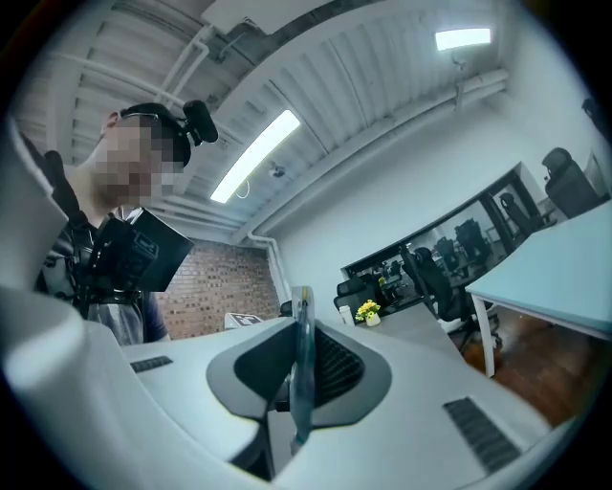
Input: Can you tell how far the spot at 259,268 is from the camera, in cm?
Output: about 261.8 cm
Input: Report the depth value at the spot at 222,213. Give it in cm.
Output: about 185.5 cm
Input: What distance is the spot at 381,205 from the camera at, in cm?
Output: about 187.3 cm
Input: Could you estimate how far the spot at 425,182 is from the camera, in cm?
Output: about 154.6 cm
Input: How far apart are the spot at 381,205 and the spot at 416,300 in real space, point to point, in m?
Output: about 1.433 m
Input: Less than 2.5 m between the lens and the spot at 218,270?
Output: yes
